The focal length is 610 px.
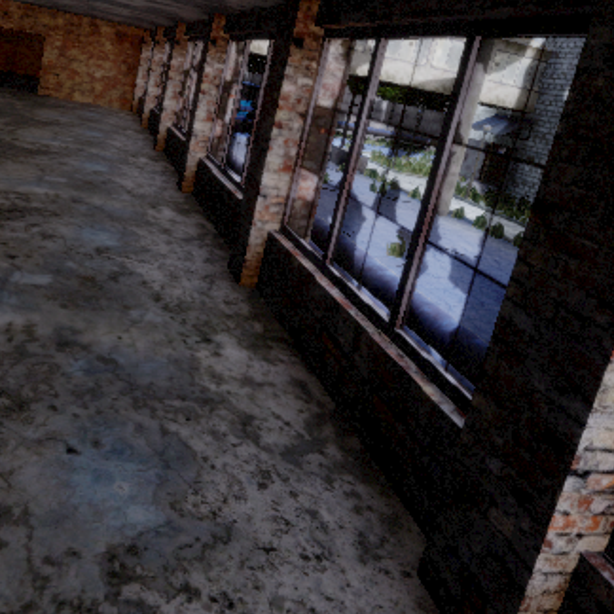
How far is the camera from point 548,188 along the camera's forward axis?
2744mm

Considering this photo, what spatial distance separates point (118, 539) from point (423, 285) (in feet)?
35.5

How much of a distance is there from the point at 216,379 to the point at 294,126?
2949 millimetres

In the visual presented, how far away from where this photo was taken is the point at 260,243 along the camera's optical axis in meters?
6.69

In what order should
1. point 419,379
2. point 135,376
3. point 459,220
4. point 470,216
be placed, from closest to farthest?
point 419,379
point 135,376
point 459,220
point 470,216

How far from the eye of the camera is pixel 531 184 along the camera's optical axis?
3082 centimetres

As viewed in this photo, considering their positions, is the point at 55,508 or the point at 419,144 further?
the point at 419,144

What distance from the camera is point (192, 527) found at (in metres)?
3.31

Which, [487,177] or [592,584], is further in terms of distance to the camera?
[487,177]

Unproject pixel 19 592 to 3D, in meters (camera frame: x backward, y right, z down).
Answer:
(-2.67, -1.23, 1.18)

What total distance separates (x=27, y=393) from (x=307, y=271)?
2624 millimetres

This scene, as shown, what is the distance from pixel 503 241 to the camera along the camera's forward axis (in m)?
20.3

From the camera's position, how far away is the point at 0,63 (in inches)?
1088

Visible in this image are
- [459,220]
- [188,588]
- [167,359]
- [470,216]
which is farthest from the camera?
[470,216]

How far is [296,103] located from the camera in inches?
243

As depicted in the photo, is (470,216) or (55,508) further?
(470,216)

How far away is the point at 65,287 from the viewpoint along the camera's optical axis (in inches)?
220

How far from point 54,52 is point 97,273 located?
18.8 metres

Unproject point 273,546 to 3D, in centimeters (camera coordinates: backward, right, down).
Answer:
(-337, -20, 119)

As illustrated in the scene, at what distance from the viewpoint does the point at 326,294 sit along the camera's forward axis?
17.0 ft

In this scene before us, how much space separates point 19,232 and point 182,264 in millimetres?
1943

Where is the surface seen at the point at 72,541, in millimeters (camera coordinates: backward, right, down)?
(-2993, -1131, 1089)

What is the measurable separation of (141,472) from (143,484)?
96 millimetres
